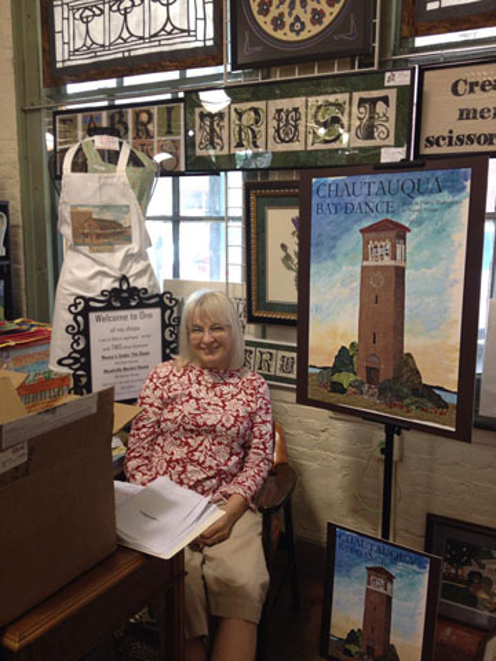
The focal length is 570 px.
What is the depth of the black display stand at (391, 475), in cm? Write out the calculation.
Edge pixels: (392, 424), (383, 538)
True size ~ 34.6 cm
Apparent size = sqrt((392 - 383)**2 + (538 - 424)**2) = 114 px
Depth = focal length * true size / apparent size = 570 * 34.6 / 114 = 173.0 cm
